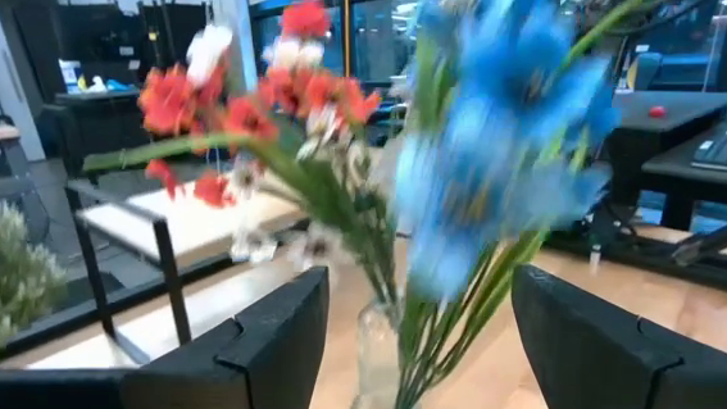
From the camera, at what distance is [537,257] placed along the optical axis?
1.978ft

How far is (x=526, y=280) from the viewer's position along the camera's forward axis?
0.314 feet

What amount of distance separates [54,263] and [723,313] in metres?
0.679

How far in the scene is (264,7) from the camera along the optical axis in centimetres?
420.1

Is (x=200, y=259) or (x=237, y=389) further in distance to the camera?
(x=200, y=259)

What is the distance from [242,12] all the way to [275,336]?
15.821ft

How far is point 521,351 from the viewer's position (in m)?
0.418

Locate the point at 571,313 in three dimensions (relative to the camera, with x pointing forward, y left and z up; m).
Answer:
(0.076, -0.039, -0.021)

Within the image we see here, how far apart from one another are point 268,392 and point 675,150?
1012 mm

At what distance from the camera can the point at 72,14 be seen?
8.092ft

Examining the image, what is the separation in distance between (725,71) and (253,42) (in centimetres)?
396.4

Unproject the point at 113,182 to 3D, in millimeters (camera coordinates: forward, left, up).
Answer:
(3150, 1864, 162)

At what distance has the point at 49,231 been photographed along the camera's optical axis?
2593 mm

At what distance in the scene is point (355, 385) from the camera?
38.9 cm

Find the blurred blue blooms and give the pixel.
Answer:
(504, 127)

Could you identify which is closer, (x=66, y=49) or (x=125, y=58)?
(x=66, y=49)

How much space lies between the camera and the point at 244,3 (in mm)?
4271

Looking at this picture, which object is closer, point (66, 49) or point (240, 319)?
point (240, 319)
